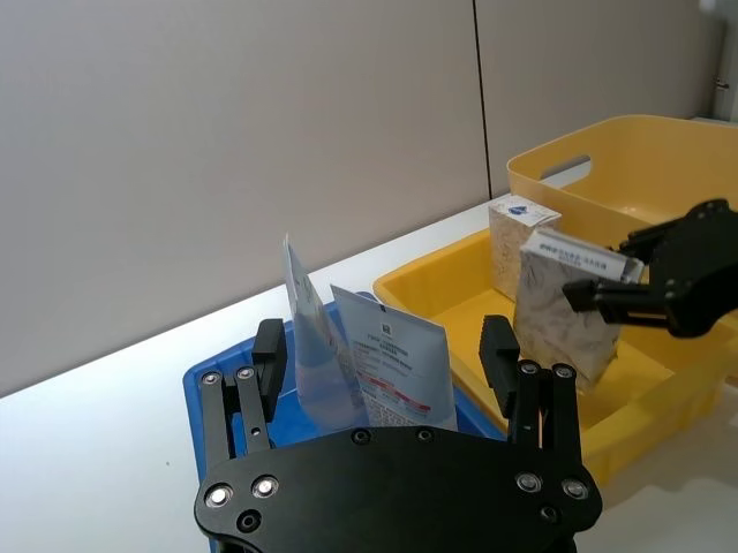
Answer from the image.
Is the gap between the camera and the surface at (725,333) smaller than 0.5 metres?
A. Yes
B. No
A
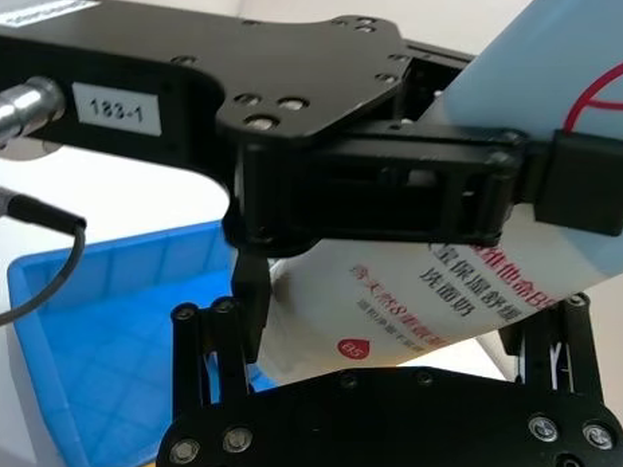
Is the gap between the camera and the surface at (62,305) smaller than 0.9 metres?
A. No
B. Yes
B
